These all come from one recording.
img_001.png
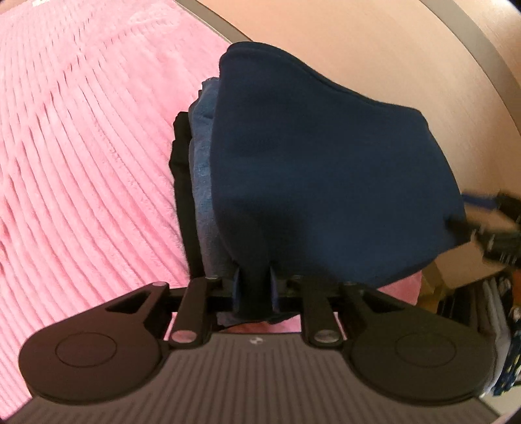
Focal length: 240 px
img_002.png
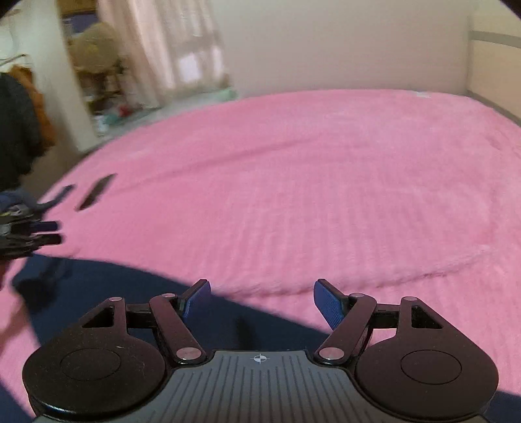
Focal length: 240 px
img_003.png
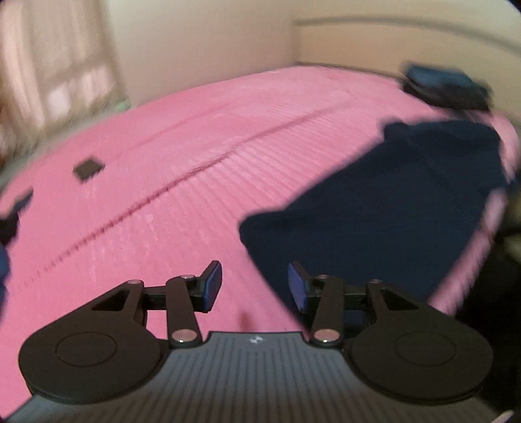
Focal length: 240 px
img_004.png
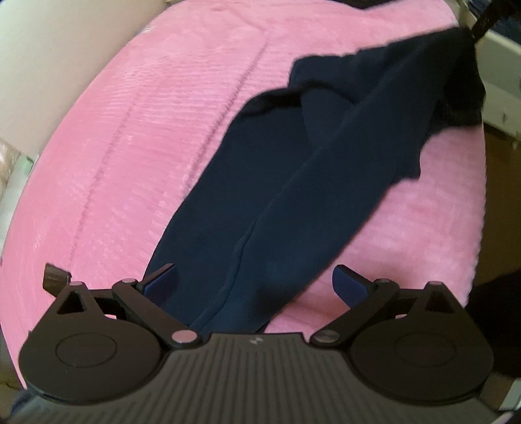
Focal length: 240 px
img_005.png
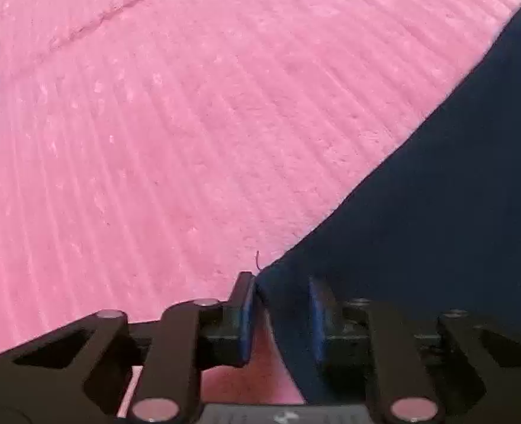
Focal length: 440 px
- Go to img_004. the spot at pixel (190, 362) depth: 0.052 m
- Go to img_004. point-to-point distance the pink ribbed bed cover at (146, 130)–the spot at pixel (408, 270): 0.514 m
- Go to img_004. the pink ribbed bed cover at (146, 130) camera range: 0.454 m
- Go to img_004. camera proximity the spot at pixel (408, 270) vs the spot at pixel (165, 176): the spot at pixel (408, 270)
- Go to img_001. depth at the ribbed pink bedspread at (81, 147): 0.259 m
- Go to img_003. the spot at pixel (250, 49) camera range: 1.345 m
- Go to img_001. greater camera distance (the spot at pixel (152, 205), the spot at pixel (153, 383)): the spot at pixel (152, 205)
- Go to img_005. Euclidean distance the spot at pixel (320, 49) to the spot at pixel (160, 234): 0.127 m
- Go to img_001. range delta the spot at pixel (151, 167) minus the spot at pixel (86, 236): 0.060 m
